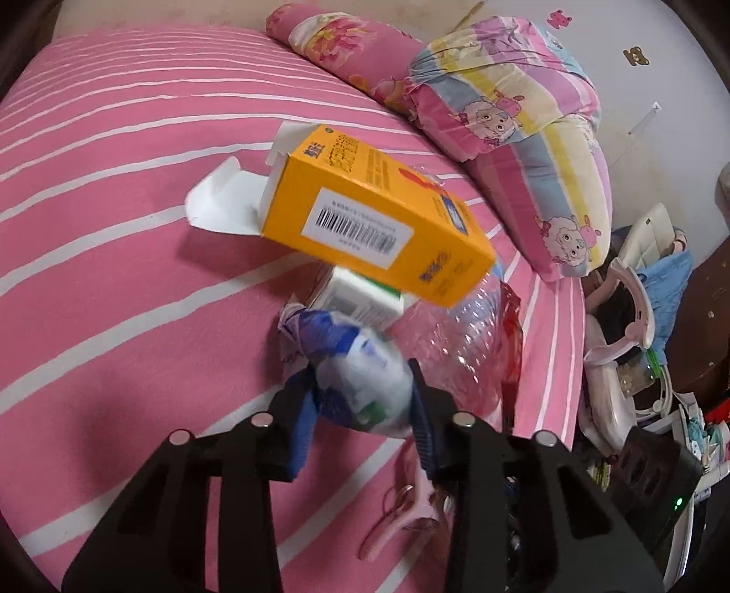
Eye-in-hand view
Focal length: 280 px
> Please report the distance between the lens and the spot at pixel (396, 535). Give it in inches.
Roughly 4.7 inches.
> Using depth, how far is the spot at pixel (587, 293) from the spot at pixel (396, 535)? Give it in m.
approx 1.167 metres
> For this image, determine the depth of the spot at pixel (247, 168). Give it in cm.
That's 20.8 centimetres.
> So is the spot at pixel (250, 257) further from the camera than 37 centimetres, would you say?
no
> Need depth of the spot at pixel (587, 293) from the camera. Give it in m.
About 0.864 metres from the camera.
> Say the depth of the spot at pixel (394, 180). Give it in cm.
The camera is 12.9 centimetres from the spot at pixel (394, 180).
